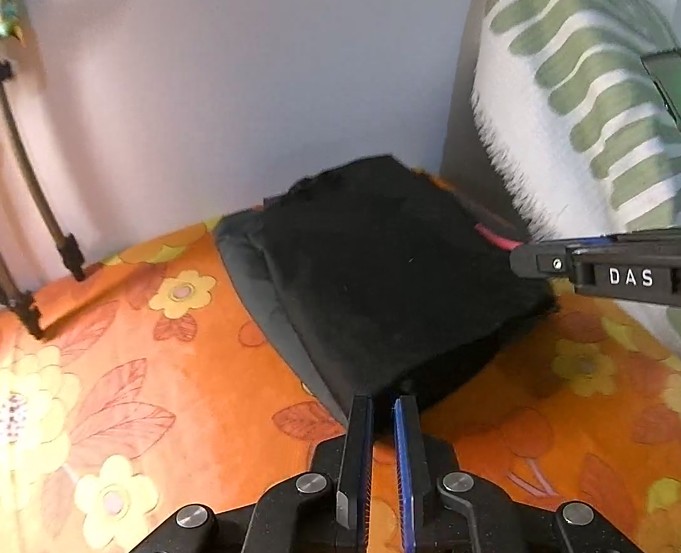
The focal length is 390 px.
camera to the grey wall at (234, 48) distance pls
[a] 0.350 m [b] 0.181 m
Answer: a
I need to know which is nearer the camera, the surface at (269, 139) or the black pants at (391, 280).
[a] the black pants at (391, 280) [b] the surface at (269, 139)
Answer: a
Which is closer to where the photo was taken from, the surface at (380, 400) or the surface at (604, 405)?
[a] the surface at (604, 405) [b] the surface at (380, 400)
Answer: b
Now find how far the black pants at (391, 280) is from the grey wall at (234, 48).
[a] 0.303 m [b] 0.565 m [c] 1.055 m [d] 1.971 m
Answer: a
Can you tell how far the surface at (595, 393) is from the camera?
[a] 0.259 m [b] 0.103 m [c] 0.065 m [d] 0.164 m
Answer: a
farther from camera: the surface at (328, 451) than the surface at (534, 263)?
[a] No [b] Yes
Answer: a
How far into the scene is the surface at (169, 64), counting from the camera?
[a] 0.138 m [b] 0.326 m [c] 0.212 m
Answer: b
